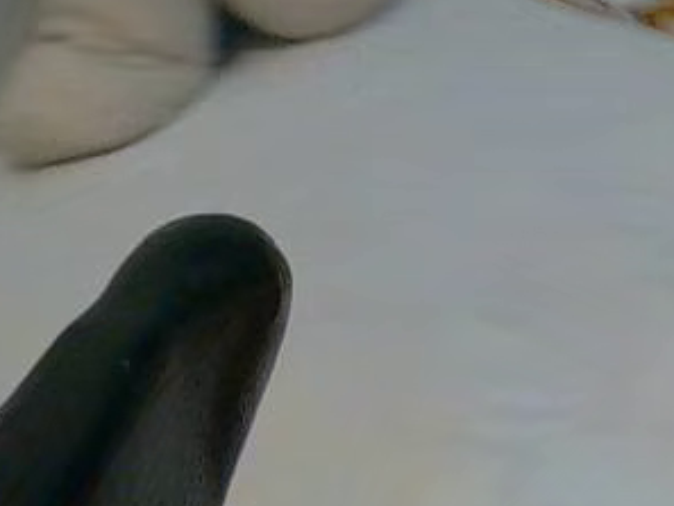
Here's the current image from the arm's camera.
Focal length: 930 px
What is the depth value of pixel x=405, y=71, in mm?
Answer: 865 mm
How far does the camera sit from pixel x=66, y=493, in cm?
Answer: 6.5 cm
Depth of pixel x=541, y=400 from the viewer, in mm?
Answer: 468 mm
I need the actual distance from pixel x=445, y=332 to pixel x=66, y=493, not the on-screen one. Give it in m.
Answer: 0.487 m
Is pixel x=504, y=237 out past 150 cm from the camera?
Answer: no
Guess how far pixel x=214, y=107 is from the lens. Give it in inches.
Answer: 37.5 in
